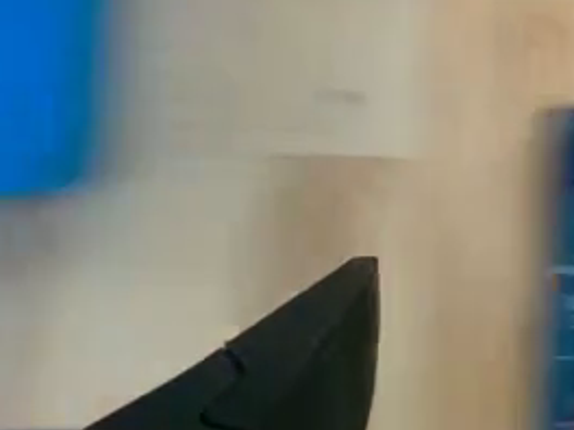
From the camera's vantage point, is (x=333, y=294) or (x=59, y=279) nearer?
(x=333, y=294)

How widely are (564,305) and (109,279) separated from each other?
110 millimetres

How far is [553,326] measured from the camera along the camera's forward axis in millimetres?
165

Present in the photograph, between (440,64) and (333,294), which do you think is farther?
(440,64)

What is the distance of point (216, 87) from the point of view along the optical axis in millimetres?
186

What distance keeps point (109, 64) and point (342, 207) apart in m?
0.070

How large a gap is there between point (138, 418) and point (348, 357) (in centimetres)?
2.8

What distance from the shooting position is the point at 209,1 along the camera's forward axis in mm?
190

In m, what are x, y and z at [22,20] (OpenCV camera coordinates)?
(-0.065, -0.049, 0.194)

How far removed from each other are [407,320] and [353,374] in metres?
0.085

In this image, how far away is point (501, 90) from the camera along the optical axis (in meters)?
0.175

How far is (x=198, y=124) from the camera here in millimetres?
186

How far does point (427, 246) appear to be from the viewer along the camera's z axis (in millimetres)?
173

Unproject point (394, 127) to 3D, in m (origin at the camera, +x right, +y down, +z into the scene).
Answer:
(0.027, -0.022, 0.178)

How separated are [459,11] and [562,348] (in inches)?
3.57

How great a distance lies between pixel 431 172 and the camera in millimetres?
175

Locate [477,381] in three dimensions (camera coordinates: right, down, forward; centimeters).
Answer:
(4.6, 4.0, 16.7)

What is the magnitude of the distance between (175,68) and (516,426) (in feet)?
0.404

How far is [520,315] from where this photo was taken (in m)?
0.167

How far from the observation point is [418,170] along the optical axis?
0.575 ft
